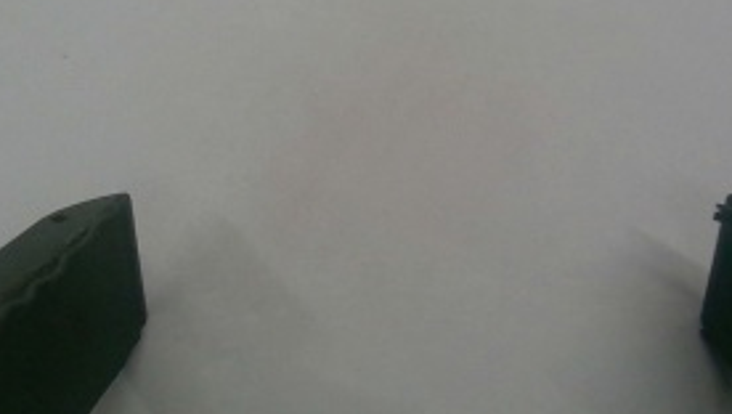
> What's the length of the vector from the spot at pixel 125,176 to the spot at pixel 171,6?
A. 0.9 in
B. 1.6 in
B
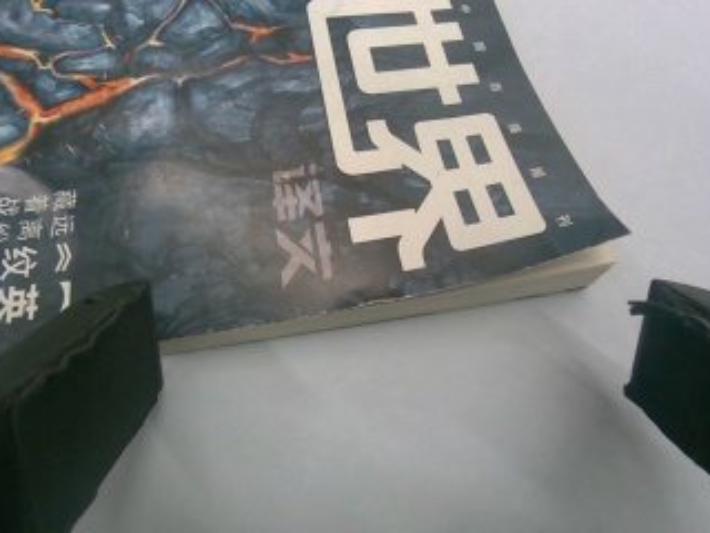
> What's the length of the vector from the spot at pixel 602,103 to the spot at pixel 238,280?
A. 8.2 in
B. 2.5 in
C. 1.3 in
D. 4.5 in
D
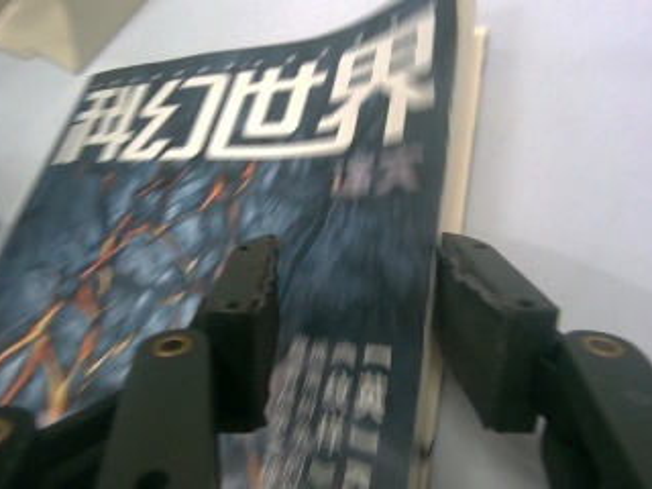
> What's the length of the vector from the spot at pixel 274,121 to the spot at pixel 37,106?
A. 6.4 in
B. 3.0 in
A
